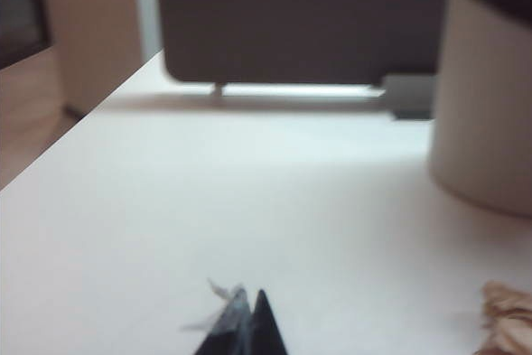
**Need to align with the wad at x=524, y=330: what's my horizontal and vertical correction? In inches, please. Use signs: + is right and up.**
6.7, -6.9

**Along the tool's pointing axis, how far past the tip is the wad at x=524, y=330? In inches, please.**
4.9

**Would you say the trash can at x=507, y=103 is left or right of the gripper?**
right

**Question for the scene: gripper goes 20in ahead in its facing direction — is the trash can at x=507, y=103 still beyond it? Reply YES or NO.**
NO

